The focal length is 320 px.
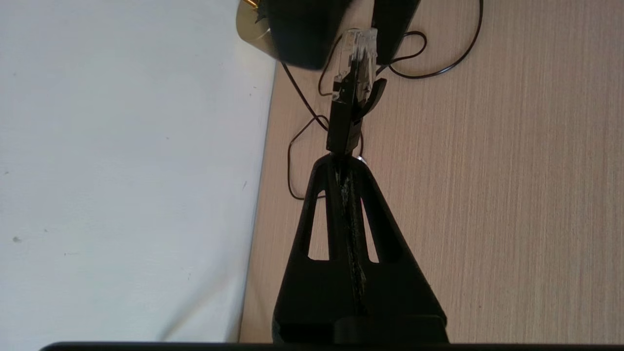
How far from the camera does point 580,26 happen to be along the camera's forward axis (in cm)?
33.1

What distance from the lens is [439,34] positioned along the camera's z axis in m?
0.430

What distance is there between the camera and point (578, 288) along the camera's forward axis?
0.300 meters

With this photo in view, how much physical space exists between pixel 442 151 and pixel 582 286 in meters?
0.195

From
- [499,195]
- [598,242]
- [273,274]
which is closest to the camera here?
[598,242]

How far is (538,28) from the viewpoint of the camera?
0.356 meters

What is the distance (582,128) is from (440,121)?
5.63 inches

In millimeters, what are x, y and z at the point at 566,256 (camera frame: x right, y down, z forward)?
(248, 76, 310)

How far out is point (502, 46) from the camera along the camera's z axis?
1.237 ft

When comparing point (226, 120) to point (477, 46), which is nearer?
point (477, 46)

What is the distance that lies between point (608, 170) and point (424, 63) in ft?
0.787

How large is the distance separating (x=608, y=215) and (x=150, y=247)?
54.7 centimetres

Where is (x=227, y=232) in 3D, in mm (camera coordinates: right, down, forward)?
(-149, 95, 567)

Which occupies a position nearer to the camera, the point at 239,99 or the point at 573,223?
the point at 573,223

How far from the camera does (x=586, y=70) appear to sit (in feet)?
1.055

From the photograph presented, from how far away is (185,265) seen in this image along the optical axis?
1.674ft

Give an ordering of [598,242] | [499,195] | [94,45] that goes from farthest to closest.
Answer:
[94,45], [499,195], [598,242]

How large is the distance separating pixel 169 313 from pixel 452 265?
41.6 centimetres

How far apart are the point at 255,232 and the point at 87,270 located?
0.269 m

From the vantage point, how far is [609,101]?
307 mm

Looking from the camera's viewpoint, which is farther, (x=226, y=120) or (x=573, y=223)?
(x=226, y=120)

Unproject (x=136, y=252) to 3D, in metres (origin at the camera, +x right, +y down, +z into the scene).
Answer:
(-0.251, 0.104, 0.455)

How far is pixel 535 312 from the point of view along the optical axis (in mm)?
318
